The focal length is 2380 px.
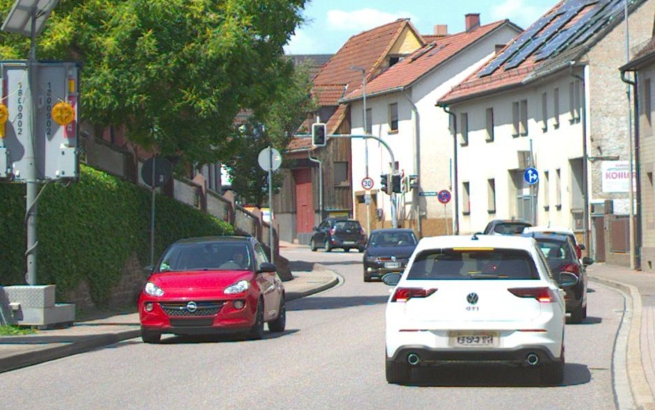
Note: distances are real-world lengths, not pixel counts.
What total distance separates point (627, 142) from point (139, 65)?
34524mm

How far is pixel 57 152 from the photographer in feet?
121

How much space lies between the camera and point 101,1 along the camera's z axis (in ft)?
150

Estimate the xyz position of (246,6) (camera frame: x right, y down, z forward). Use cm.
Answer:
(-155, -376, 4569)

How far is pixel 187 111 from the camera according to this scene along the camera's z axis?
45323mm

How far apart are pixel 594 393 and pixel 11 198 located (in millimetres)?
16986

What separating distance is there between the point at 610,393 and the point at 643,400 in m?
0.94

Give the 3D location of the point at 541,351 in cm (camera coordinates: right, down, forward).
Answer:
(200, 136, 2221)

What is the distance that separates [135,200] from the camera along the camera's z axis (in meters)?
45.1

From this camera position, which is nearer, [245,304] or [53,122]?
[245,304]

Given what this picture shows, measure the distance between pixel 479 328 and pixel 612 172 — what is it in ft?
182

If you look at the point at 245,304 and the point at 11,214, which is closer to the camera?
the point at 245,304

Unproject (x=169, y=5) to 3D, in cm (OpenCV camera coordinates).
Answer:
(-294, -370, 4474)

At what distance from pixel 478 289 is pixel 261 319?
1152 cm

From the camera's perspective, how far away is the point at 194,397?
21830 millimetres

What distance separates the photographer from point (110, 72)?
45458 millimetres

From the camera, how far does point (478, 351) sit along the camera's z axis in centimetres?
2220

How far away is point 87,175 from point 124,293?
7696 millimetres

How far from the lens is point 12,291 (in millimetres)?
35603

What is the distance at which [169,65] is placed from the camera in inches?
1770
